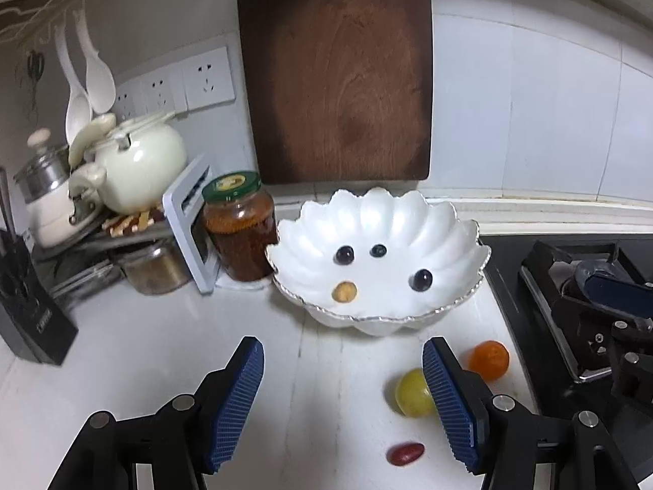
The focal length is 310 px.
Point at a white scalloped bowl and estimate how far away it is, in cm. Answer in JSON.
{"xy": [458, 243], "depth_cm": 42.2}
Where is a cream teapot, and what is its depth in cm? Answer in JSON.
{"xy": [142, 164], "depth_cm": 34.0}
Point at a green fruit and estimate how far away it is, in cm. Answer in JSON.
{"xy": [411, 393], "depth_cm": 25.3}
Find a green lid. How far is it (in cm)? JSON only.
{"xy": [232, 186], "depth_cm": 37.4}
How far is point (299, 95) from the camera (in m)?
0.392
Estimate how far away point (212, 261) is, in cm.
45.1
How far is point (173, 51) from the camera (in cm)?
35.5
